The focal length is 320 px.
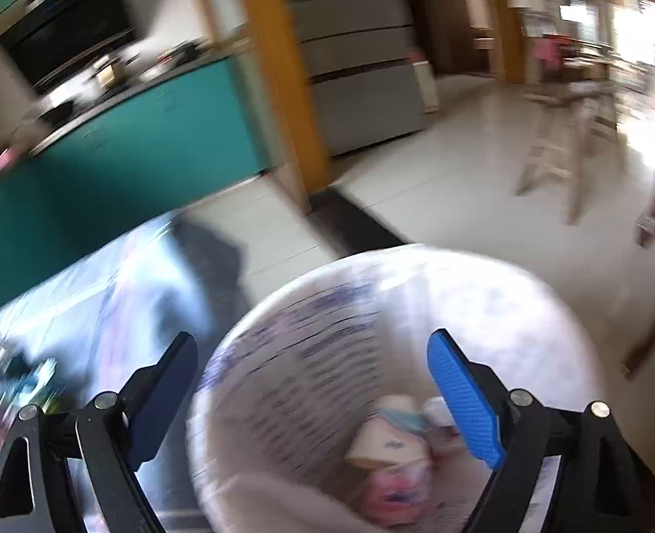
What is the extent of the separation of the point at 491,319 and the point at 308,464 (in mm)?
232

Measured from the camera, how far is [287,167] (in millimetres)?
1290

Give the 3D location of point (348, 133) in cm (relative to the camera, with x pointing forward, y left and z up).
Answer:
(169.5, -12.8, 76.1)

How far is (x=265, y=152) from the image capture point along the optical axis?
1592 millimetres

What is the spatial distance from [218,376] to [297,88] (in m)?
1.257

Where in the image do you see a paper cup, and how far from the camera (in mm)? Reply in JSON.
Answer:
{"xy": [386, 445], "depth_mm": 283}

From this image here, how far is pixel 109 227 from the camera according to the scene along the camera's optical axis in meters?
1.527

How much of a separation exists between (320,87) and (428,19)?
3.417m

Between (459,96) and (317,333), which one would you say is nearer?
(317,333)

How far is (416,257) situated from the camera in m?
0.272

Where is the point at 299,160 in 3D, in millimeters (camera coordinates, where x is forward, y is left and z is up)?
(1331, 120, 468)

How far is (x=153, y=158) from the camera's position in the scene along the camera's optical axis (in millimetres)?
1462

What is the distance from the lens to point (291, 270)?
3.605ft

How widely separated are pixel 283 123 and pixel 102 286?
1.030 m

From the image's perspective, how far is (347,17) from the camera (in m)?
1.305

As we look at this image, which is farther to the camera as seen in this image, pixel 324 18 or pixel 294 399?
pixel 324 18

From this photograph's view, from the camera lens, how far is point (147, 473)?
0.144 m

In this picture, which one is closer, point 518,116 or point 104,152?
point 104,152
